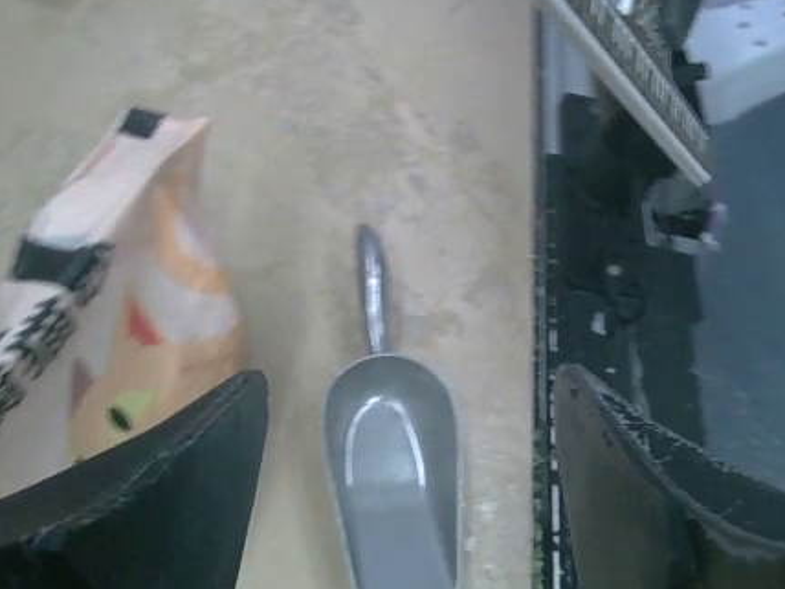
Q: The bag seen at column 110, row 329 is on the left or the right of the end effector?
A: left
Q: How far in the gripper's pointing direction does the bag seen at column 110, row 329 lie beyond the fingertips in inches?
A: 4
